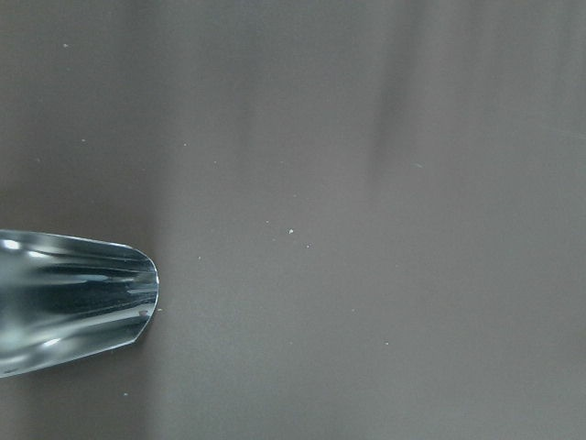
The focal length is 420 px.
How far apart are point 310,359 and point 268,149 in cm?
16.7

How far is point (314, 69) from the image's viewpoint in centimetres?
30.9

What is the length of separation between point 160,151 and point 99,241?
0.077 m

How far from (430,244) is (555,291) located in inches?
4.63

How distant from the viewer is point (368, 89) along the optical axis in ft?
1.033

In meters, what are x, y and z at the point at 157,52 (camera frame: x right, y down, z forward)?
(-0.096, -0.116, 0.296)

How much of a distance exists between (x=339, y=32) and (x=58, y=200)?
0.235m

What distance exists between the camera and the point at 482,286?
344 mm

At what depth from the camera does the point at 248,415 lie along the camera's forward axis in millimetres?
334

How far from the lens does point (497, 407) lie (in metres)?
0.358

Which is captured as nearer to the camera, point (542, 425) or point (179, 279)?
point (179, 279)

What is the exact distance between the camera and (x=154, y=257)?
312 mm

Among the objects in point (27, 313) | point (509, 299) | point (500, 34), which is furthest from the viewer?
point (509, 299)

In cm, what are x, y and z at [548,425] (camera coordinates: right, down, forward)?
(22.1, 18.0, 36.6)

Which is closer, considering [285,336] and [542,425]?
[285,336]

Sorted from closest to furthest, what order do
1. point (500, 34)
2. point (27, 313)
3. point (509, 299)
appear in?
point (27, 313) < point (500, 34) < point (509, 299)

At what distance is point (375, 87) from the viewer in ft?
1.034

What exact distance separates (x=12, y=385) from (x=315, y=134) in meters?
0.291

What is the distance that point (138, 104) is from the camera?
0.298 meters

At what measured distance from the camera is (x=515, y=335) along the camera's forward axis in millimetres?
352

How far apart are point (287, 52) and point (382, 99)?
78mm

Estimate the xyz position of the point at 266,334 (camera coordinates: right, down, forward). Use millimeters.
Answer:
(-21, 89, 328)

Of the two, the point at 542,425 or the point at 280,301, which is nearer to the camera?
the point at 280,301
